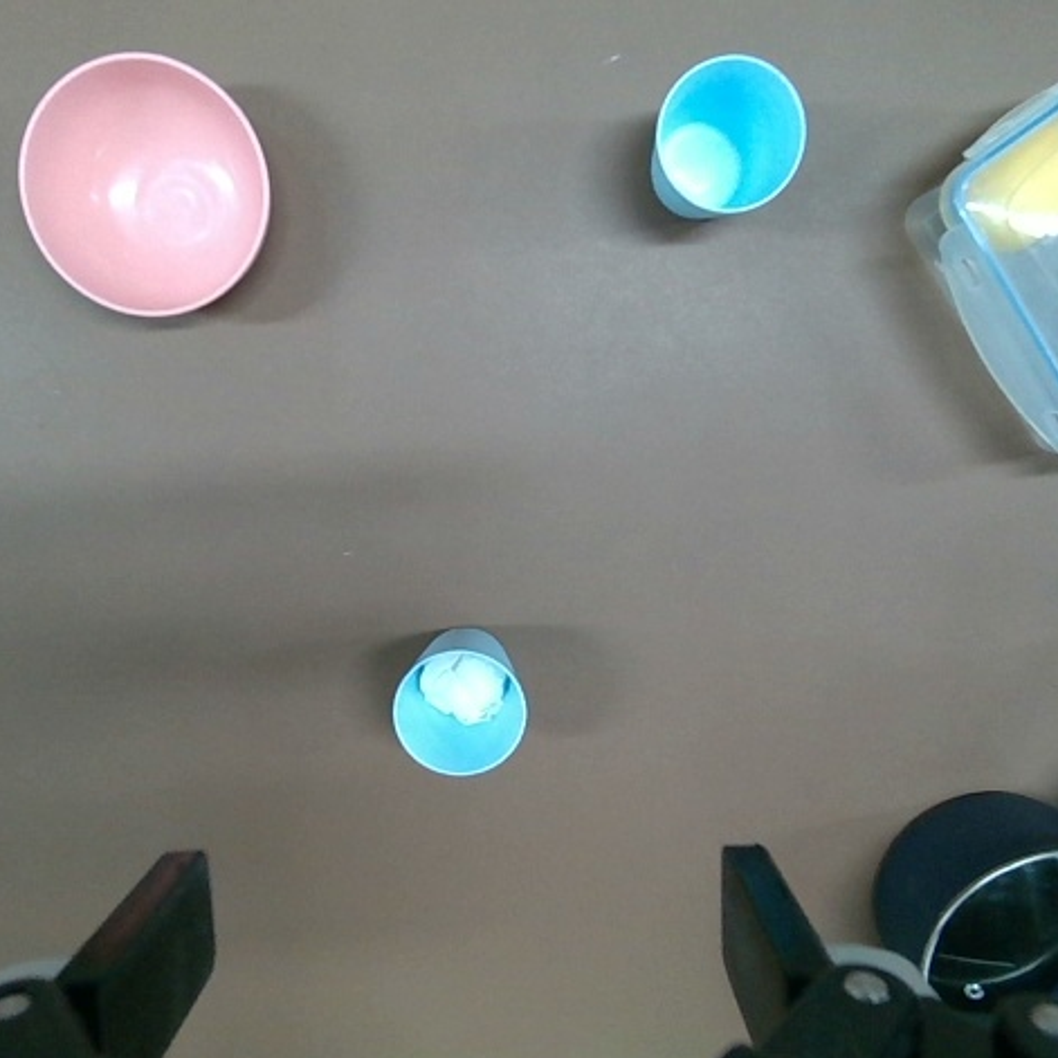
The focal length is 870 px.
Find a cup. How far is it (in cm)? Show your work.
Position in the image: (728, 151)
Opposite edges: (728, 57), (728, 214)
Apparent size = 214 - 57 = 157 px
Actual size ≈ 8.8 cm
Distance = focal length * actual size / apparent size = 870 * 8.8 / 157 = 48.8 cm
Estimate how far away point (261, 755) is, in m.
0.585
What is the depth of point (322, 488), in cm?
55.1
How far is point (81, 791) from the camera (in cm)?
58.8
